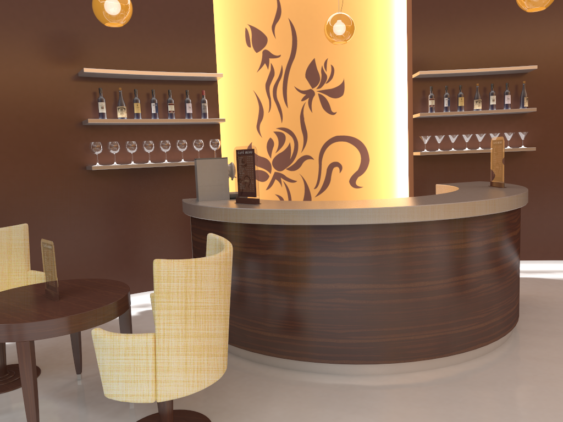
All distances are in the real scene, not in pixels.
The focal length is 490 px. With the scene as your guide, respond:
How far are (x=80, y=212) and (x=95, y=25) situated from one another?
5.78ft

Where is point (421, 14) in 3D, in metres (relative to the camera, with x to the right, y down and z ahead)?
(1.56, -2.20, 5.43)

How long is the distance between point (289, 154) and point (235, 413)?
12.7 feet

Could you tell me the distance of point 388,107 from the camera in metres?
6.28

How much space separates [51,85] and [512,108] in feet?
15.8

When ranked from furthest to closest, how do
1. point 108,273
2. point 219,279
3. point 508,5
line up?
point 508,5 → point 108,273 → point 219,279

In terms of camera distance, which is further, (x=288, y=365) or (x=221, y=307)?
(x=288, y=365)

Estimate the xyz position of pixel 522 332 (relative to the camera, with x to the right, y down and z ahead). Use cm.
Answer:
(186, 94, 377)

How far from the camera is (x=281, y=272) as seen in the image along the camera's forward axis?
318 cm

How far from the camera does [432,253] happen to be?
3.07 m

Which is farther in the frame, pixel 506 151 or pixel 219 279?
pixel 506 151

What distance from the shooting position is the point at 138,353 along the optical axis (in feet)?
7.05

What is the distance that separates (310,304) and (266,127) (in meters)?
3.36

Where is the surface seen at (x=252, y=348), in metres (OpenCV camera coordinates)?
(-0.20, 0.96, 3.38)

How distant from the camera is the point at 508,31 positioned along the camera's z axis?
542 centimetres

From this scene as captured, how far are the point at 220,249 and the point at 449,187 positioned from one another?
2.65 metres

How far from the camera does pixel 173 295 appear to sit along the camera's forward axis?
6.96 ft

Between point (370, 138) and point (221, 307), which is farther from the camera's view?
point (370, 138)

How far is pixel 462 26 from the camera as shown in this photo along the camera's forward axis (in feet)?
17.9

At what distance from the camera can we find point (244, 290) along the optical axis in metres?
3.36

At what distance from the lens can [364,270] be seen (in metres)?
3.04

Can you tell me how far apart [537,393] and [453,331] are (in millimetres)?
574

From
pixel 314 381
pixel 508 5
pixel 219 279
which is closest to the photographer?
pixel 219 279
